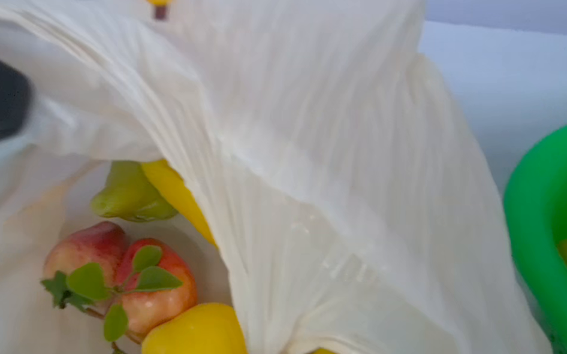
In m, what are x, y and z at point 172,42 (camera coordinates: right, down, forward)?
(-0.033, -0.037, 0.114)

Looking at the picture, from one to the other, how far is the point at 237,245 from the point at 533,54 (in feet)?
1.249

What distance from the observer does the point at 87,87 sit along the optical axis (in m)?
0.104

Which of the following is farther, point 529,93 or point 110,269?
point 529,93

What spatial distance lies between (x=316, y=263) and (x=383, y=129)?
0.044 m

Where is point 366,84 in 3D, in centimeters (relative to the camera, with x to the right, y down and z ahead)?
(2.4, -2.7, 13.8)

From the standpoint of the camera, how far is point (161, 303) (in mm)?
229

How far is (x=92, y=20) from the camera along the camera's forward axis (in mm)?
104

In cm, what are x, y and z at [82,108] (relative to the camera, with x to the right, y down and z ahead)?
(-5.6, -1.8, 10.4)

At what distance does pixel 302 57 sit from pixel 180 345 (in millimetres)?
153

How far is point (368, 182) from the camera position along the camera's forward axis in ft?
0.401

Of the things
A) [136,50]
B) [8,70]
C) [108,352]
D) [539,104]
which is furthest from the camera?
[539,104]

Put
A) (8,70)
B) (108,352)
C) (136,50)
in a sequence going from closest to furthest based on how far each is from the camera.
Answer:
(8,70)
(136,50)
(108,352)

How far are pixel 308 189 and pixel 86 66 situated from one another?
2.69 inches

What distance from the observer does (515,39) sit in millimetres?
422

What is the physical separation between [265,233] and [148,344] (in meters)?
0.141

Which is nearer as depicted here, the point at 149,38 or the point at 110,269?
the point at 149,38

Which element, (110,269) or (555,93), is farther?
(555,93)

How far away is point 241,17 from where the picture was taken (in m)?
0.131

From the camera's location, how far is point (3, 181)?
89 millimetres

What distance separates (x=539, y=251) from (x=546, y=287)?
0.014 m

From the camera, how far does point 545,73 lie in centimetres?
39.0

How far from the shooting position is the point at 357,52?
13.9 centimetres
